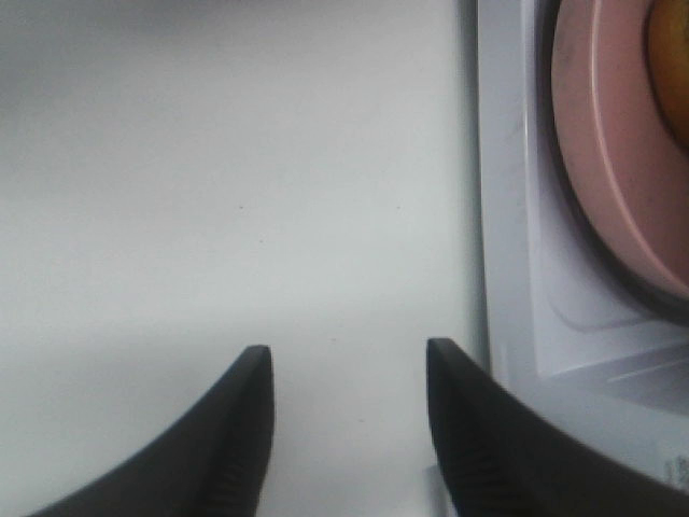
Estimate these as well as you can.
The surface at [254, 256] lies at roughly 8.7 inches from the camera.
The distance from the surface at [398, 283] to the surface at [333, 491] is 3.8 inches.
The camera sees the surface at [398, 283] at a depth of 10.1 inches.
